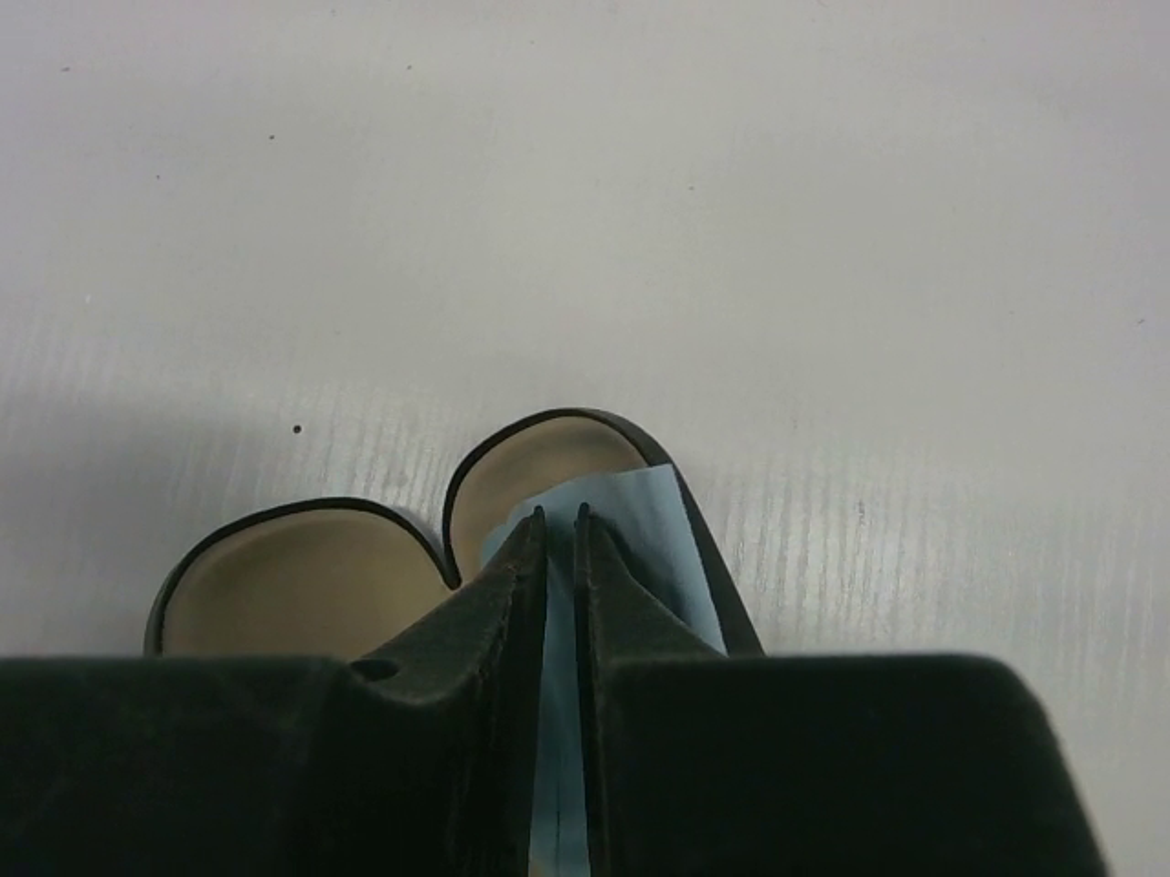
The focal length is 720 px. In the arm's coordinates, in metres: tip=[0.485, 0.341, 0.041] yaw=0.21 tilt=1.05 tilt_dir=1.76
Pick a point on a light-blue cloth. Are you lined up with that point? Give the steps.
Light-blue cloth: pixel (640, 503)
Spot straight below the gripper: (560, 537)
Gap right in the picture ≈ 0.014 m
Gap up in the picture ≈ 0.004 m
Picture right, in the arm's axes = (cos(yaw), sin(yaw)) = (cos(0.21), sin(0.21)) = (0.978, 0.208)
Picture up, in the arm's axes = (-sin(yaw), cos(yaw)) = (-0.208, 0.978)
Move = gap right · picture right + gap up · picture up = 0.014 · (0.978, 0.208) + 0.004 · (-0.208, 0.978) = (0.013, 0.007) m
Goal = tip + move = (0.485, 0.341) + (0.013, 0.007) = (0.498, 0.348) m
Length of the move = √(0.013² + 0.007²) = 0.015 m
Lined up (within 0.02 m)? 0.015 < 0.02, so yes
